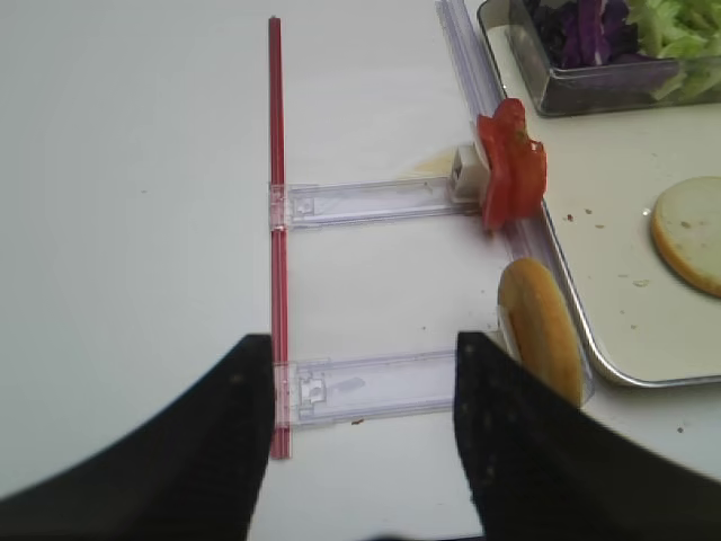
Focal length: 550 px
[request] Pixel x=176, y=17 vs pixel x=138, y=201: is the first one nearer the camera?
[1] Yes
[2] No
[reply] [2] No
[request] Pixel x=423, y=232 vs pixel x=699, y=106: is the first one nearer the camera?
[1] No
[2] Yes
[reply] [2] Yes
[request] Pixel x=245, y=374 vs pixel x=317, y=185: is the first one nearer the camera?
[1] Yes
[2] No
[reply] [1] Yes
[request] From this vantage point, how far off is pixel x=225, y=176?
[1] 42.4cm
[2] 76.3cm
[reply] [1] 42.4cm
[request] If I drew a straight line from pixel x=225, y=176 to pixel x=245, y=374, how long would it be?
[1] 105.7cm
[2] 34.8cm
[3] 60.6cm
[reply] [2] 34.8cm
